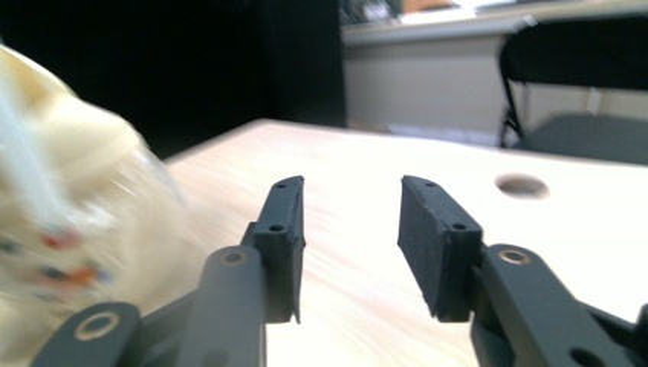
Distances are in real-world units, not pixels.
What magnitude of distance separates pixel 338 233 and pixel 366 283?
2.77 inches

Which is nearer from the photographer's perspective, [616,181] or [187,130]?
[616,181]

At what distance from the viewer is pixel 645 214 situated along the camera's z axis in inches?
10.94

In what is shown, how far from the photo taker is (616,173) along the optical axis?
1.096ft

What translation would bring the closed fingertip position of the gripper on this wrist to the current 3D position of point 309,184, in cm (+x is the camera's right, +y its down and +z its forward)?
(-2.6, -0.5, 29.9)

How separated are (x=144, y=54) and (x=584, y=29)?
3.477 ft

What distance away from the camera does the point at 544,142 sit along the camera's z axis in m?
0.88

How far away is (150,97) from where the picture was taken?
0.95 metres

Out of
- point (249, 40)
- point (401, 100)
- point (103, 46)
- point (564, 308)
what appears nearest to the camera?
point (564, 308)

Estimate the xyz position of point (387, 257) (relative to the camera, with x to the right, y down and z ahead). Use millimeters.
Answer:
(54, 63, 281)

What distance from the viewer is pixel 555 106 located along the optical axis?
124.6 cm

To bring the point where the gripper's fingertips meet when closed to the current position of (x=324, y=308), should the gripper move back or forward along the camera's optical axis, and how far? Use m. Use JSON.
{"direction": "forward", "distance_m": 0.134}

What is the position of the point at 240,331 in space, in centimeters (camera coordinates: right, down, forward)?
(-1.3, 2.3, 5.1)

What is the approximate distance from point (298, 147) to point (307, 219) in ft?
0.65

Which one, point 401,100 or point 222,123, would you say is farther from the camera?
point 401,100

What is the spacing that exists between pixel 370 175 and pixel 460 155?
119mm

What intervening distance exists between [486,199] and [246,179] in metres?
0.29

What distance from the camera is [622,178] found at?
32.6cm

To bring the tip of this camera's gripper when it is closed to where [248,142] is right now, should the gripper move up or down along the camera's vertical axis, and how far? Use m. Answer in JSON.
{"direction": "up", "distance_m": 0.076}

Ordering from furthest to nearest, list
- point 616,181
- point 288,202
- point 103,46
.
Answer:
point 103,46
point 616,181
point 288,202

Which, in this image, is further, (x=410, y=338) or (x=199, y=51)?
(x=199, y=51)

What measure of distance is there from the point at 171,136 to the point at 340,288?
925mm

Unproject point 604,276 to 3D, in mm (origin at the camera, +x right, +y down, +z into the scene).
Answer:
(198, 66, 233)

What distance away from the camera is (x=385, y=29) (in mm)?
1567

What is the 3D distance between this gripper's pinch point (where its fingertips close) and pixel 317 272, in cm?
18.0

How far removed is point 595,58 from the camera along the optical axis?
2.318 ft

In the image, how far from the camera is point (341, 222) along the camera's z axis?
33.5cm
